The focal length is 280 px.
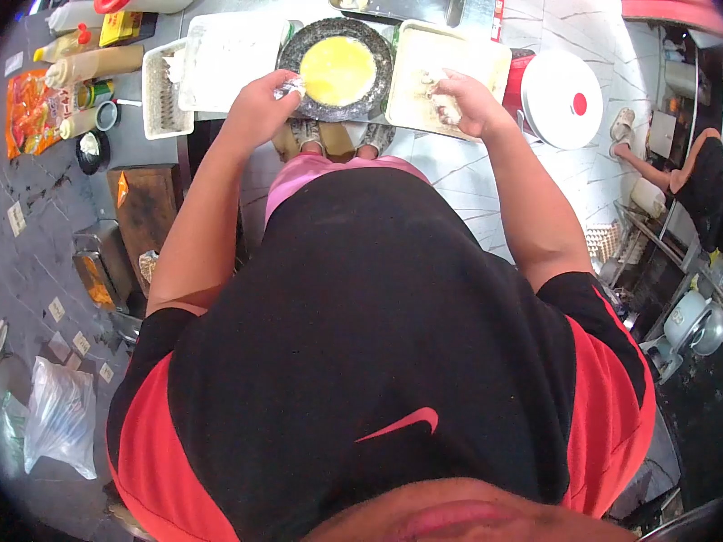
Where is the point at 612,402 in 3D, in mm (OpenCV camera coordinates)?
(173, 94, 115)

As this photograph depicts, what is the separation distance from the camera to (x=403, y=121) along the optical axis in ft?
1.552

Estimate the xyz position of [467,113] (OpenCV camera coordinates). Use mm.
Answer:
(175, -261, 383)

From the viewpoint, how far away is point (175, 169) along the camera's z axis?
21.91 inches

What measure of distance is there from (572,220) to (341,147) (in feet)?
4.066

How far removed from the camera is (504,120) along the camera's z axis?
34.2 cm

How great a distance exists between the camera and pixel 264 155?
52.26 inches

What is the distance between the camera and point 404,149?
129.5cm

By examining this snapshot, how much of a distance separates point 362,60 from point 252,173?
1148 mm

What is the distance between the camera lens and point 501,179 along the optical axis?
1.247 feet

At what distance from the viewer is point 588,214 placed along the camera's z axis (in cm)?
150.2

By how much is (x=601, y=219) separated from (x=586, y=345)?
2.182 m

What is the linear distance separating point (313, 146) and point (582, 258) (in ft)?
4.038

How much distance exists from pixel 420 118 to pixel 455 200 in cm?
114.6

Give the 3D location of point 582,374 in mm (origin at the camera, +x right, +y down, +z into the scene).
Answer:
(154, 74, 138)

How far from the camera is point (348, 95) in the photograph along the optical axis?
455mm

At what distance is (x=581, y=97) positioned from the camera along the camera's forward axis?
15.92 inches
